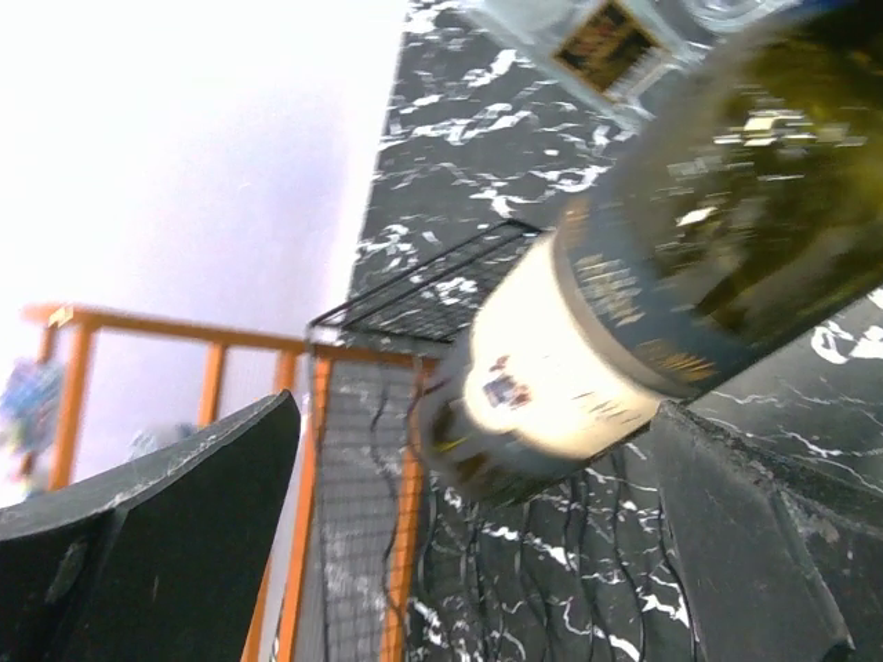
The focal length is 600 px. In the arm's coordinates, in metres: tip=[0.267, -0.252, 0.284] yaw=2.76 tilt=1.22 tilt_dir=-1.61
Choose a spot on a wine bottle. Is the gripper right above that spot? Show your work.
Wine bottle: at (784, 192)
Spot straight below the gripper: (584, 418)
Offset right in the image ≈ 0.070 m
Offset up in the image ≈ 0.046 m
Image right, in the arm's axes = (cos(yaw), sin(yaw)) = (cos(2.76), sin(2.76)) = (-0.928, 0.372)
Image up, in the arm's axes = (-sin(yaw), cos(yaw)) = (-0.372, -0.928)
Move = offset right × image right + offset up × image up = 0.070 × (-0.928, 0.372) + 0.046 × (-0.372, -0.928) = (-0.082, -0.017) m
Goal = tip + move = (0.267, -0.252) + (-0.082, -0.017) = (0.185, -0.269) m
Distance to move = √((-0.082)² + (-0.017)²) = 0.084 m
Lined up (within 0.02 m)? 0.084 ≥ 0.02, so no
